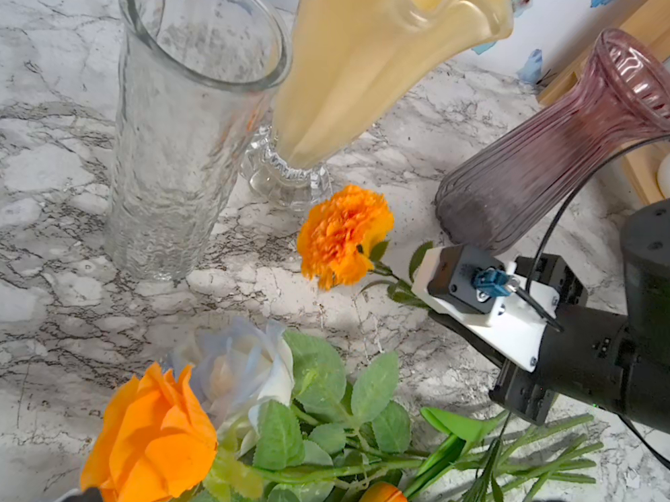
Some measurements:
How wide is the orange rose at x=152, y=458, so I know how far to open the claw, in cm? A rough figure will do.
6

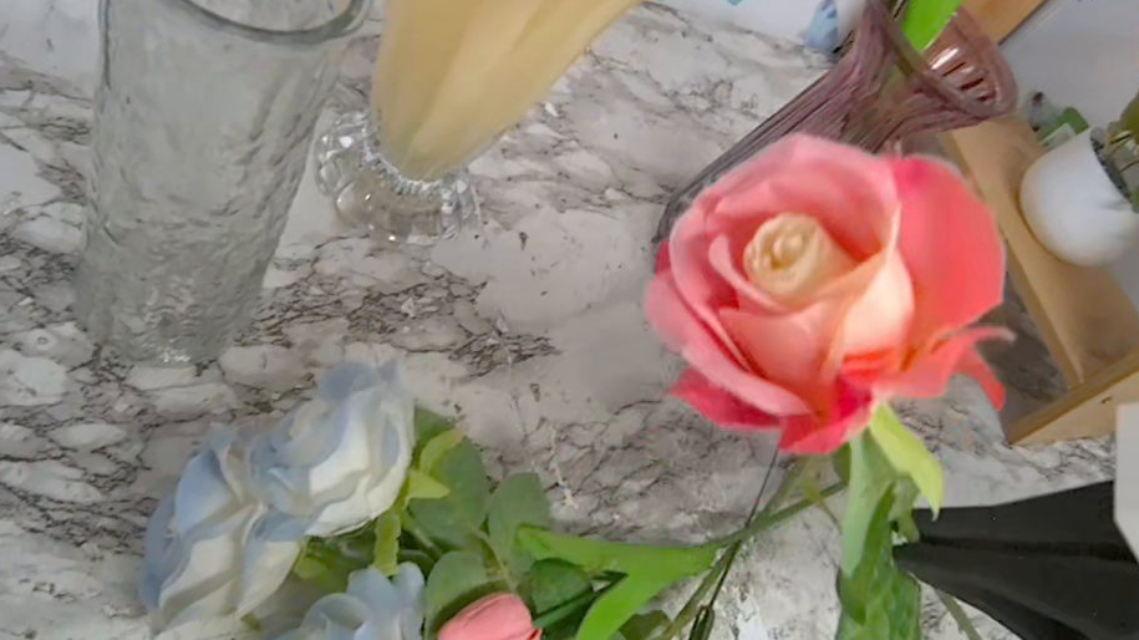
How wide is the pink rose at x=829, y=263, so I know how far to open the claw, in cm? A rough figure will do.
7

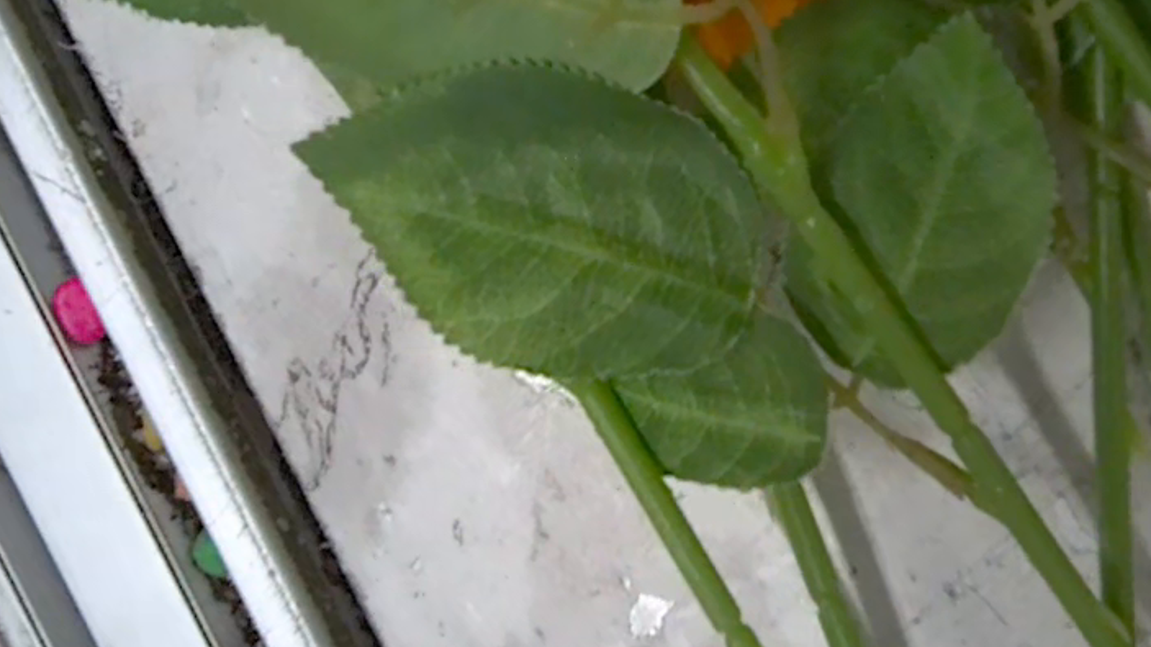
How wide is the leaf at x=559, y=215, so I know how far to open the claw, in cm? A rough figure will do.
4

